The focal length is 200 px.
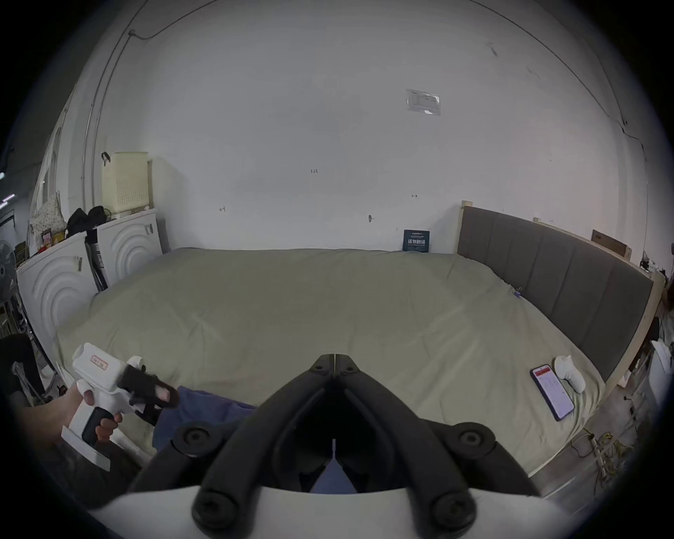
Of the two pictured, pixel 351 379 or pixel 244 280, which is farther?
pixel 244 280

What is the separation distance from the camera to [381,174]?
1.069m

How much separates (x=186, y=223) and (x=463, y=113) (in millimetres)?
2102

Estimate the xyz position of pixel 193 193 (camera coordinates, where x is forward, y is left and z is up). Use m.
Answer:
(1.124, 1.028, 0.551)

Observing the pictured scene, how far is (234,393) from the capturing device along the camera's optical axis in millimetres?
297

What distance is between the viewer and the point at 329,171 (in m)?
1.073

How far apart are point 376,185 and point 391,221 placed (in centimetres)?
24.1

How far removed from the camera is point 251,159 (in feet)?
3.441

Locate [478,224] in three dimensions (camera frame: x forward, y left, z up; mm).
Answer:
(886, -762, 244)

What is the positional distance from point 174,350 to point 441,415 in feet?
1.964

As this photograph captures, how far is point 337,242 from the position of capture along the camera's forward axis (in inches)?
48.30

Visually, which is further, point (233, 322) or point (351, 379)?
point (233, 322)

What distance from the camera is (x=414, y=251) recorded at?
1.223 m

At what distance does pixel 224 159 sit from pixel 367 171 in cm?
92.7

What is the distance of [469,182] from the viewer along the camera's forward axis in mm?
1036

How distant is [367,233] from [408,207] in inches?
11.90

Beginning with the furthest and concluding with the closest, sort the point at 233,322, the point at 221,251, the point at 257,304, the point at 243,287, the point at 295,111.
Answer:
the point at 221,251 → the point at 295,111 → the point at 243,287 → the point at 257,304 → the point at 233,322

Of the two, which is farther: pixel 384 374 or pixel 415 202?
pixel 415 202

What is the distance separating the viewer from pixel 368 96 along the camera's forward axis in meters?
0.882

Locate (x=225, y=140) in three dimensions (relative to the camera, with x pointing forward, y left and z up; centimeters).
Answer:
(99.5, 73.5, 84.9)

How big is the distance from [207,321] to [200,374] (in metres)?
0.195

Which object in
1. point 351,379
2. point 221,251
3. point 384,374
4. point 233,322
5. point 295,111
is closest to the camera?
point 351,379

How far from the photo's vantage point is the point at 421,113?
0.899 meters
